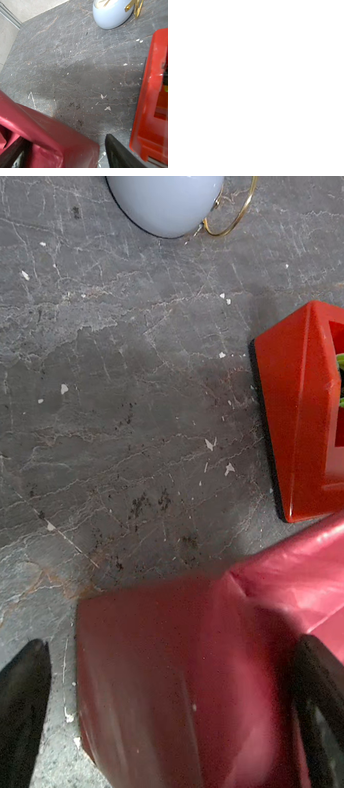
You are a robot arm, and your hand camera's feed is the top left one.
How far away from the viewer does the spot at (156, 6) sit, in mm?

222 mm.

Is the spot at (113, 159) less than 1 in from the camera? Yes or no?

No.

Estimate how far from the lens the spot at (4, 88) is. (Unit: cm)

38.9 cm.

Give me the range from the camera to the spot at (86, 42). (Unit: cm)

26.8 cm.

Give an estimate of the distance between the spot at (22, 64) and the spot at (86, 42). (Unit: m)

0.304 m.

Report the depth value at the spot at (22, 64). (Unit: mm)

383 mm.

